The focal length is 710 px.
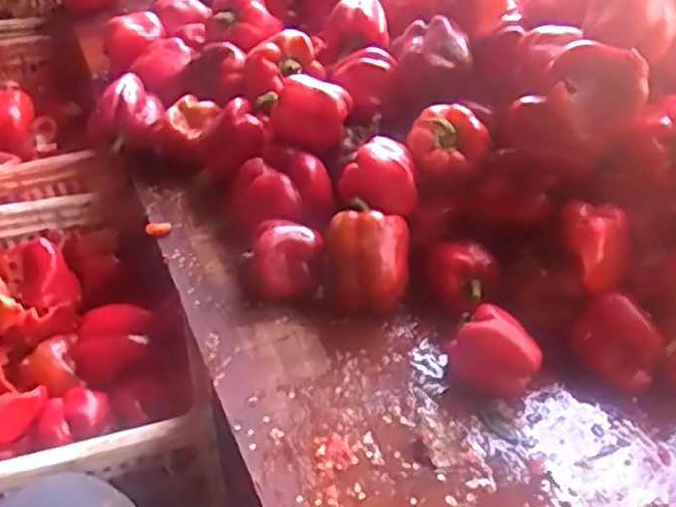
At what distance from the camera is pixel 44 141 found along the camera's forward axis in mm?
1095

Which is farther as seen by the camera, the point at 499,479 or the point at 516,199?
the point at 516,199

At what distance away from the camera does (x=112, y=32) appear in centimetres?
94.9

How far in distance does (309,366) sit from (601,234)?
284mm

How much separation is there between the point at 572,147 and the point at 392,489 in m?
0.33

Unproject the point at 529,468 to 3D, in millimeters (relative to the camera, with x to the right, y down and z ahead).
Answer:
(156, 175, 575)

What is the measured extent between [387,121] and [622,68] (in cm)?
26.6

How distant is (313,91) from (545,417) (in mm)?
379

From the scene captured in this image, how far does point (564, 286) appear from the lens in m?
0.63

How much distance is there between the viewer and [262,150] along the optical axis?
76.9 cm

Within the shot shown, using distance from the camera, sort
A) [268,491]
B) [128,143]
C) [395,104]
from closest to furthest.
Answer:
[268,491], [395,104], [128,143]

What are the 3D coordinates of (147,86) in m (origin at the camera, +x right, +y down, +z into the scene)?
(-0.230, -0.203, 0.873)

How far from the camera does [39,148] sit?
1093 mm

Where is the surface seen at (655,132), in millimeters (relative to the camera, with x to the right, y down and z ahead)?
(273, -104, 602)

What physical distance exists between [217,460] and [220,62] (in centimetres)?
46.1

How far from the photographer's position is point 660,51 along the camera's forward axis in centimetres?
61.0

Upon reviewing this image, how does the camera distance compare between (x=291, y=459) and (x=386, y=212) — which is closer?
(x=291, y=459)

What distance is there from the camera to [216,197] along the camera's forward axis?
804mm

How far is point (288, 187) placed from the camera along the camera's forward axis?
721mm

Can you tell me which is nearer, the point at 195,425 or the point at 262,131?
the point at 195,425

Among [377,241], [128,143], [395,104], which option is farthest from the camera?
[128,143]

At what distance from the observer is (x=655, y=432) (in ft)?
1.95

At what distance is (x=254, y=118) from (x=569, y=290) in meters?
0.39
